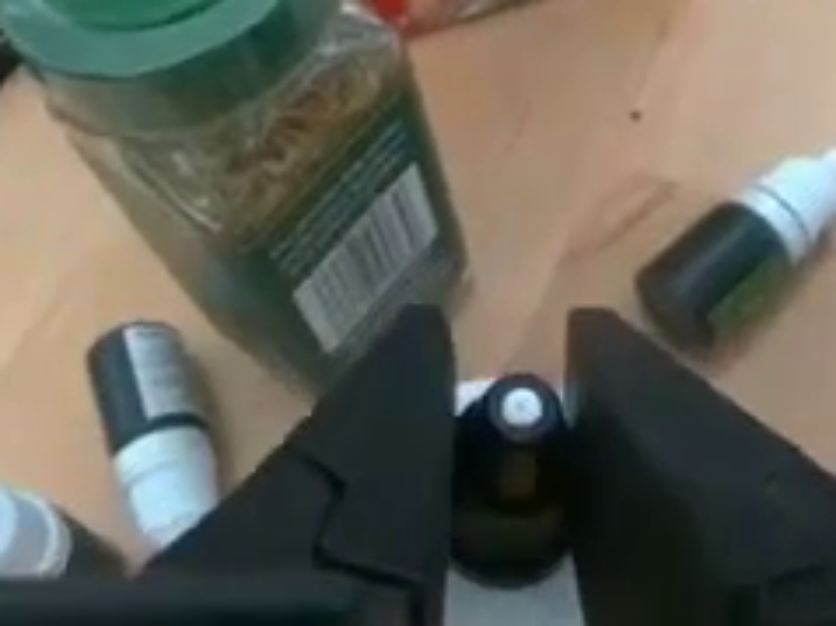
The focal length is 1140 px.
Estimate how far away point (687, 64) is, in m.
0.249
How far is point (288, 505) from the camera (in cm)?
6.7
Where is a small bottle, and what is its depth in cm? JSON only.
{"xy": [715, 278], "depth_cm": 20.3}
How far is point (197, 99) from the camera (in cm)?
13.9
